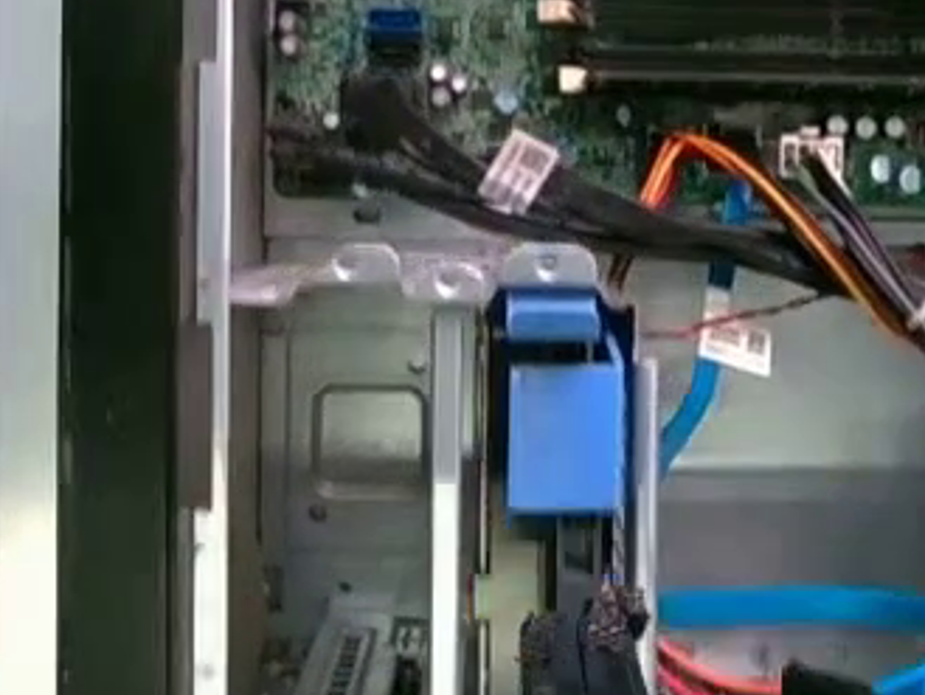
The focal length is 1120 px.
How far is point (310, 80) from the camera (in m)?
0.338
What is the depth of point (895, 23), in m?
0.337
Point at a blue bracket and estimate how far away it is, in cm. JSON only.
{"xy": [563, 403], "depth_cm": 20.2}
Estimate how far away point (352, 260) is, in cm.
20.2
